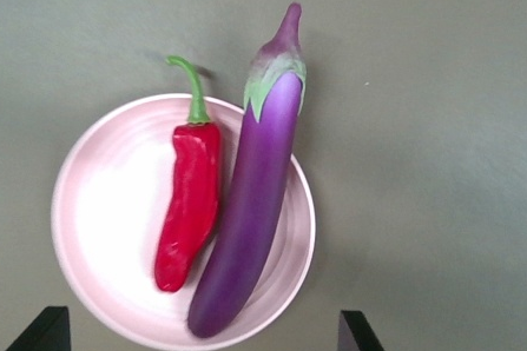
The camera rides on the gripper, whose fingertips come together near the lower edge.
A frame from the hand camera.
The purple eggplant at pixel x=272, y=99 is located 15.2 centimeters from the end effector's fingertips.
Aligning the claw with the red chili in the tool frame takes 1.5 centimeters to the left and 6.5 centimeters up.
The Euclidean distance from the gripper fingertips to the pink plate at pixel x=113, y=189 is 21.8 centimeters.
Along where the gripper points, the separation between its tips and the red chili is 15.4 centimeters.
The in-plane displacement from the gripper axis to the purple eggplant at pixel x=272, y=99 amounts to 3.4 centimeters to the right and 9.1 centimeters up.
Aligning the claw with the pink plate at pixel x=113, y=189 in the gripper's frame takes 8.5 centimeters to the left and 2.5 centimeters up.
